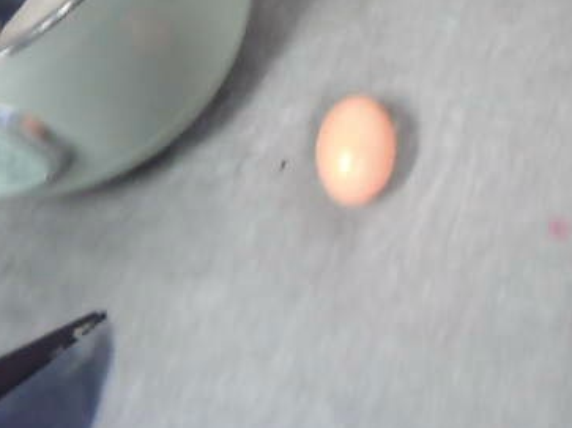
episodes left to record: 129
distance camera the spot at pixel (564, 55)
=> 37.9 cm
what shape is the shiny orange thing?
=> oval, like an egg
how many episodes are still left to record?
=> there are 129 episodes left to record.
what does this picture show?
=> a small orange-brown egg-shaped object on a grey surface, with part of a pale green rounded object and a dark pointed gripper tip at the left.
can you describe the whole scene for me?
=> a glossy orange-brown egg-shaped object sits on a light grey surface. a pale green rounded object with a shiny rim is partly in view at the top left, and a dark pointed gripper tip pokes in at the bottom left. there's also a tiny dark speck and a blurry pinkish-red spot on the surface.
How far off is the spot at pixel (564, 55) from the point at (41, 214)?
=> 32.0 cm
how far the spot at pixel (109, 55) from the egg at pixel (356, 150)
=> 12.6 cm
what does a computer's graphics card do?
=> it works out the images that get shown on the screen.
